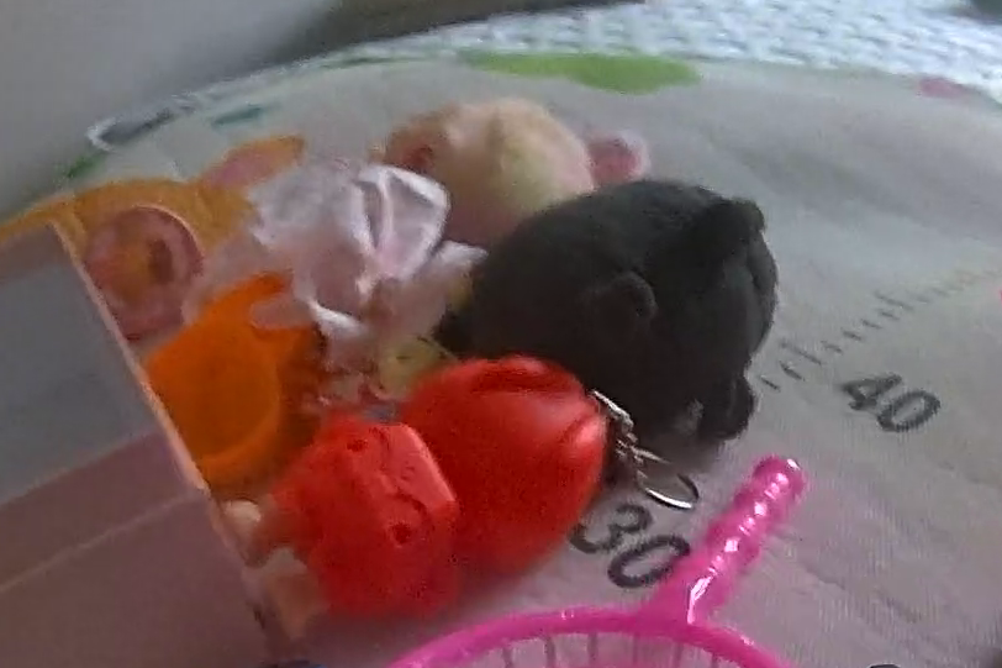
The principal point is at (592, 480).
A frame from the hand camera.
Prompt: Identify the long handle and give its position relative to the camera as x, y, z in millimeters, using the axes x right, y up, z backward.
Response: (27, -29, -216)

